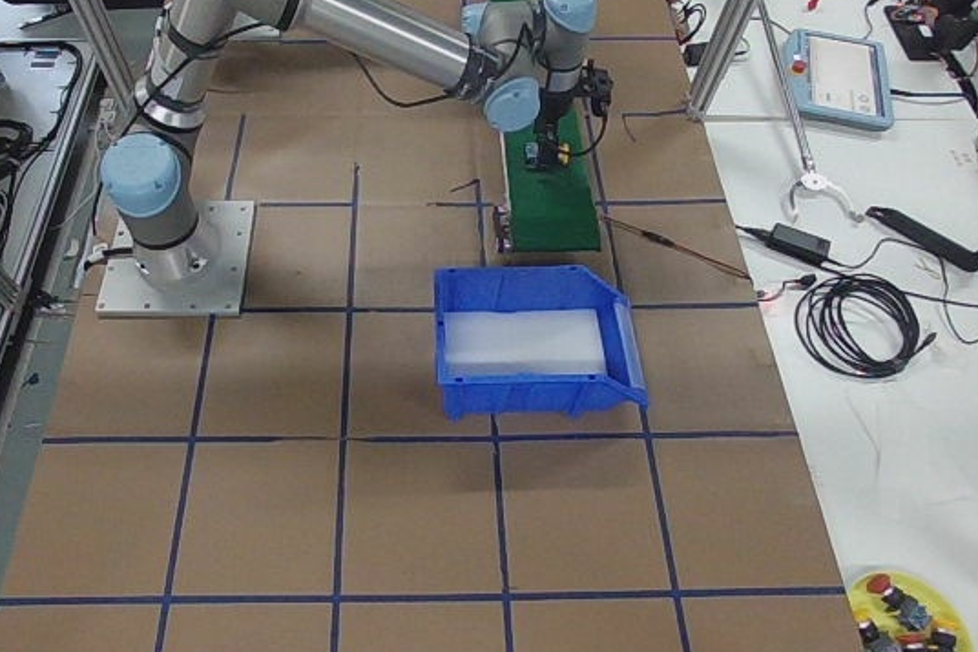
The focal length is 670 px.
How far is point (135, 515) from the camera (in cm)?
100.6
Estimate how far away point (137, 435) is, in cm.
106.6
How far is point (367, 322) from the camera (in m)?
1.168
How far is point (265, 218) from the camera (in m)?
1.284
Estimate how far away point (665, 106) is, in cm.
141.8
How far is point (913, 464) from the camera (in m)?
1.106
